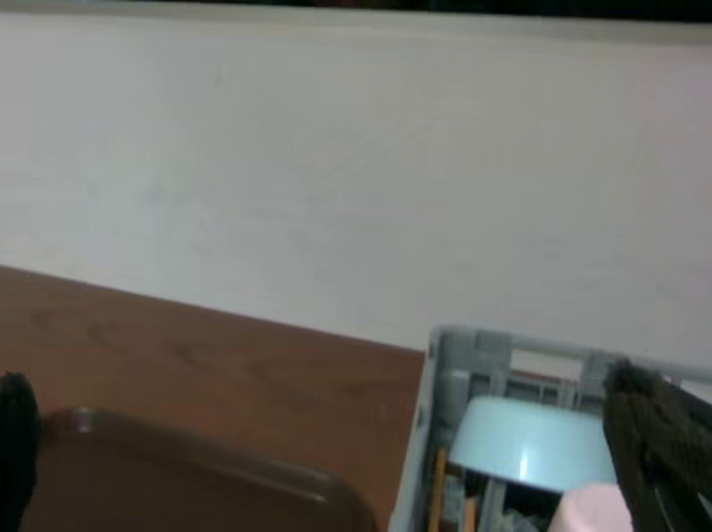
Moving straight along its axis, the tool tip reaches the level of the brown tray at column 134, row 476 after 10 inches.
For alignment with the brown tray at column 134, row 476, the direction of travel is left.
